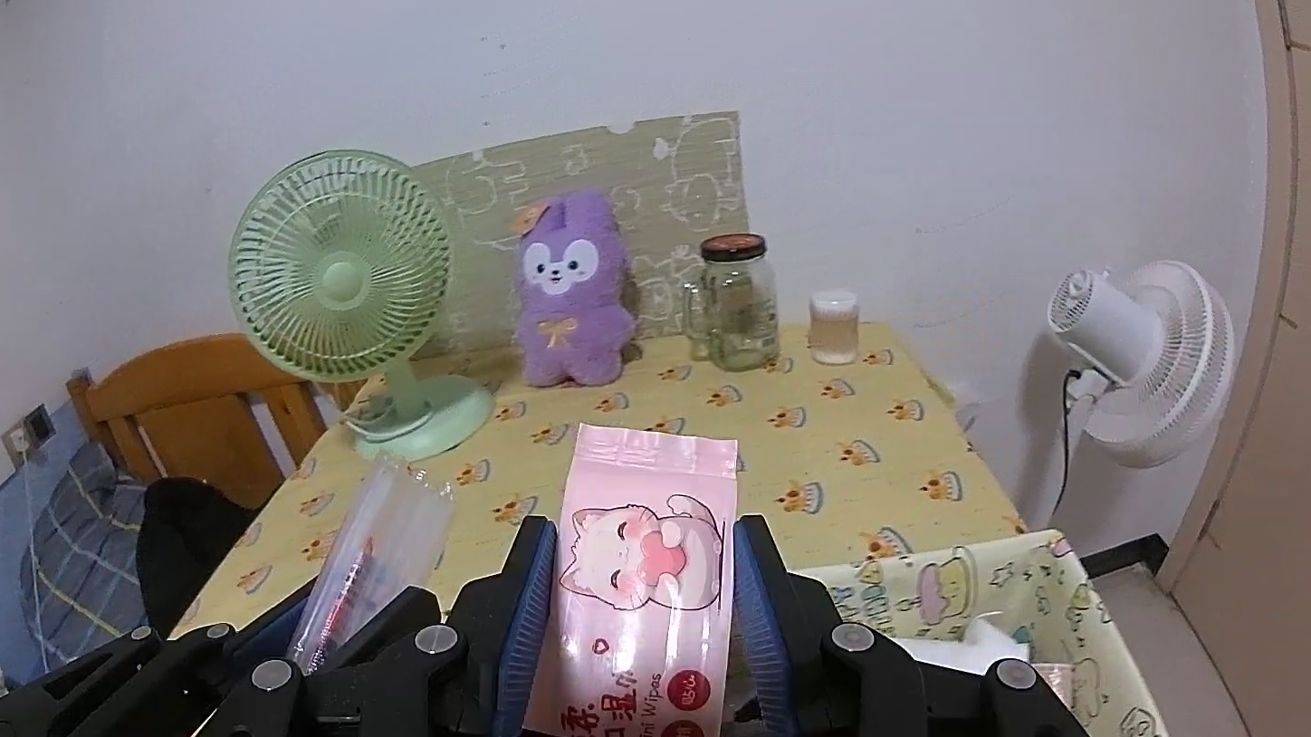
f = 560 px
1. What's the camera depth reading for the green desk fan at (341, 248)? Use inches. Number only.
16.1
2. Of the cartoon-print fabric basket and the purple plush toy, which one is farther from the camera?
purple plush toy
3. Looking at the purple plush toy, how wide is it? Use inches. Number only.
4.7
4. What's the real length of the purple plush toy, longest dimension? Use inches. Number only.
8.7
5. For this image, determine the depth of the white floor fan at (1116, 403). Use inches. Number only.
20.6
